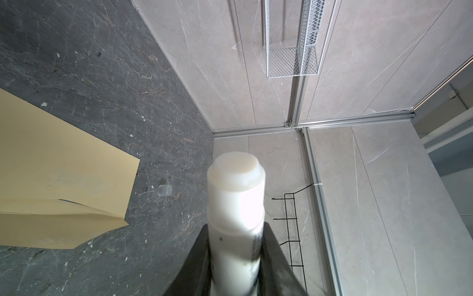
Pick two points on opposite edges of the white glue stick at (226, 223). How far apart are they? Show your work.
Real size ~ 2.2 cm
Endpoints: (207, 223), (263, 224)
Size in pixels = sqrt((263 - 207)**2 + (224 - 223)**2) = 56 px
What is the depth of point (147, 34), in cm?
41.1
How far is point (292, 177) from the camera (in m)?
0.764
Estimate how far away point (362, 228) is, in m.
0.631
